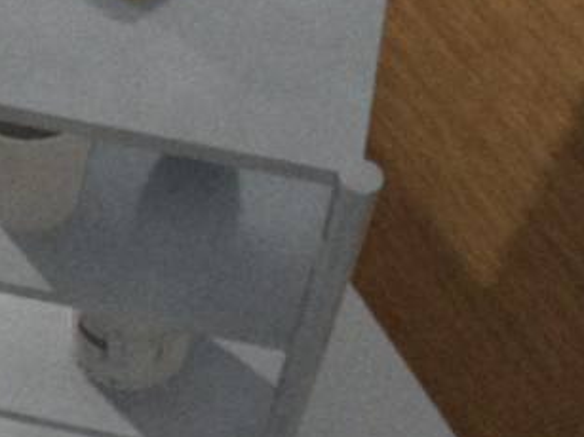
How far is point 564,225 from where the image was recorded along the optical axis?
140.6 centimetres

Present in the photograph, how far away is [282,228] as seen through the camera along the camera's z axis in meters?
0.745

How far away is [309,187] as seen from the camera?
76.7 centimetres

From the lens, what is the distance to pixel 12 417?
0.809 meters

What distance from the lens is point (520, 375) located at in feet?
5.147

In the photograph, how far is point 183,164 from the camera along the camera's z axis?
0.763m

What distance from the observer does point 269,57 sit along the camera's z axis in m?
0.627

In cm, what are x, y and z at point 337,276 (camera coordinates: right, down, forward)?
(2.1, 2.8, 63.4)

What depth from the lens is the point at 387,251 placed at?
5.755 feet

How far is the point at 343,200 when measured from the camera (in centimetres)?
59.2
